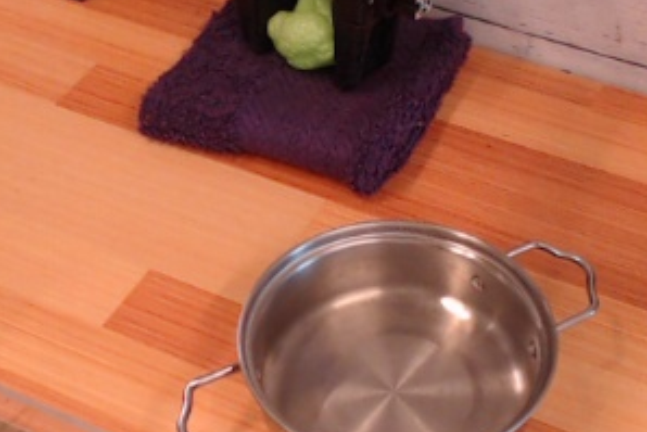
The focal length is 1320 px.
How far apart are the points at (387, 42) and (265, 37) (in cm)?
5.3
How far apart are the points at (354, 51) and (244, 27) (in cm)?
5.8
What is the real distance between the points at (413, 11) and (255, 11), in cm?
7.5
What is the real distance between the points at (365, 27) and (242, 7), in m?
0.06
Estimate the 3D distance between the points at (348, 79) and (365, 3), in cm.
3.8
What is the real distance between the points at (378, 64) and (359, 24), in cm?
3.7
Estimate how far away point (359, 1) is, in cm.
48.5
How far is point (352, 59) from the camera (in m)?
0.50
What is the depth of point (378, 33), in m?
0.52
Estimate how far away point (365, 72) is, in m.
0.52
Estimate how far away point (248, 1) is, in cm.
52.4
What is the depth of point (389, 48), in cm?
52.1
